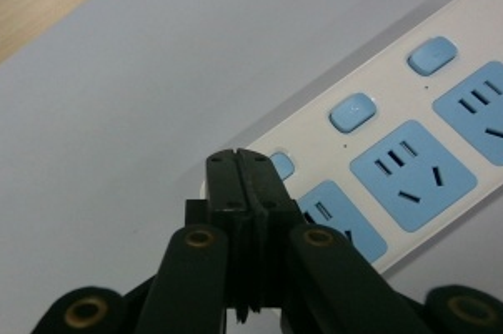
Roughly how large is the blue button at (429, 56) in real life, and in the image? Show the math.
Real span ≈ 1.9 cm
Opposite edges: (414, 68), (450, 42)
Span in pixels = √((450 − 414)² + (68 − 42)²) = 44 px
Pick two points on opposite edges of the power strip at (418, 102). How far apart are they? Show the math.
Real span ≈ 7.0 cm
Opposite edges: (382, 52), (486, 195)
Span in pixels = √((486 − 382)² + (195 − 52)²) = 177 px
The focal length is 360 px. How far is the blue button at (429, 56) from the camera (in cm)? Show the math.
Distance from the camera = focal length × real span ÷ span in pixels = 360 × 1.9 ÷ 44 = 15.5 cm
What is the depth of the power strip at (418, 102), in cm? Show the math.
Distance from the camera = focal length × real span ÷ span in pixels = 360 × 7.0 ÷ 177 = 14.2 cm
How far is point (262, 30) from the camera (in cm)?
21.0
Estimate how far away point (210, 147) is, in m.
0.194
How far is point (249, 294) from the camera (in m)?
0.082
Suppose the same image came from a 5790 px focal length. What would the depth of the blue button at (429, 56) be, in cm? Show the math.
Distance from the camera = focal length × real span ÷ span in pixels = 5790 × 1.9 ÷ 44 = 250.0 cm
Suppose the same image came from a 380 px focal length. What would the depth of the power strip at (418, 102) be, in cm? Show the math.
Distance from the camera = focal length × real span ÷ span in pixels = 380 × 7.0 ÷ 177 = 15.0 cm
